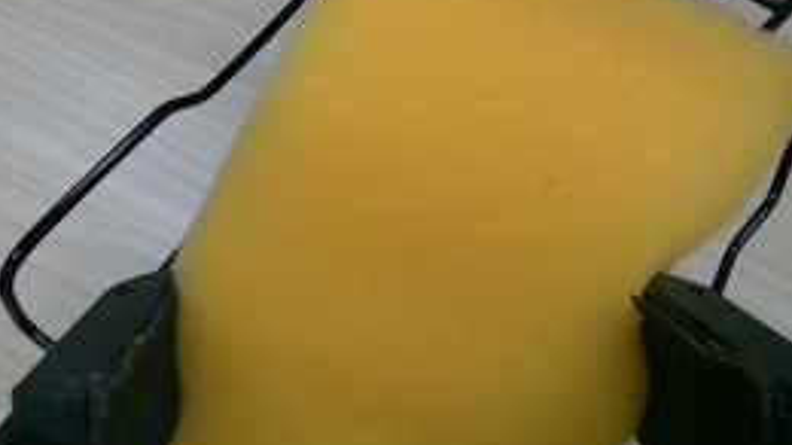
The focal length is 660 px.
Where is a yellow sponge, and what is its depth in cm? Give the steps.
Location: (522, 120)
Edges: (216, 180), (641, 398)
Apparent size = √((641 - 216)² + (398 - 180)²) = 478 px
True size ≈ 6.8 cm
Depth = focal length × true size / apparent size = 660 × 6.8 / 478 = 9.4 cm
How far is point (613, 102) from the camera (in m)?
0.087
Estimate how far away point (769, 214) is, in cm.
24.2
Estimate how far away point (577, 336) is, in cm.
8.9
